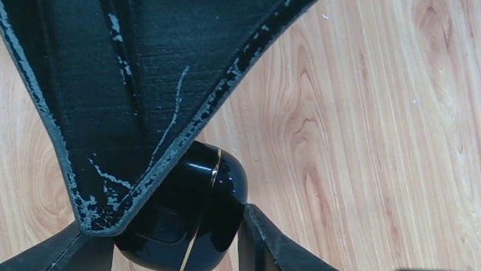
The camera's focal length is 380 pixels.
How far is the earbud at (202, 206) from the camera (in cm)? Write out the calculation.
Actual size ~ 4.9 cm
Edges: (152, 269), (239, 162)
Size in the image = sqrt((239 - 152)**2 + (269 - 162)**2) = 138 px
Depth = focal length * actual size / size in the image = 380 * 4.9 / 138 = 13.5 cm
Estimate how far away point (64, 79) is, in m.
0.085
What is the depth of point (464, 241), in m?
0.380
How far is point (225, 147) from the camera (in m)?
0.284
